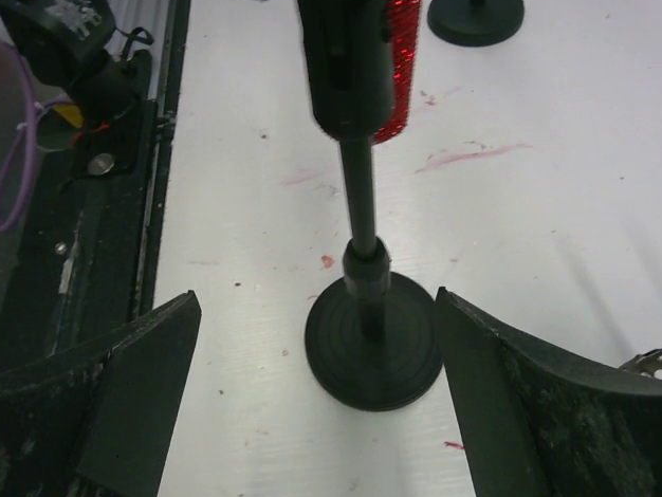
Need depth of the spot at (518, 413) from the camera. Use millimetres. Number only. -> 84
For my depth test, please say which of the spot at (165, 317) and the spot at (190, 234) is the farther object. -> spot at (190, 234)
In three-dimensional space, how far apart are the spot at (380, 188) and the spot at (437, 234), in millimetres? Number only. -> 71
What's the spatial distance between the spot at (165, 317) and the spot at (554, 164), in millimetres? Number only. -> 378
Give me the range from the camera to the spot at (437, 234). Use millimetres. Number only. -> 364
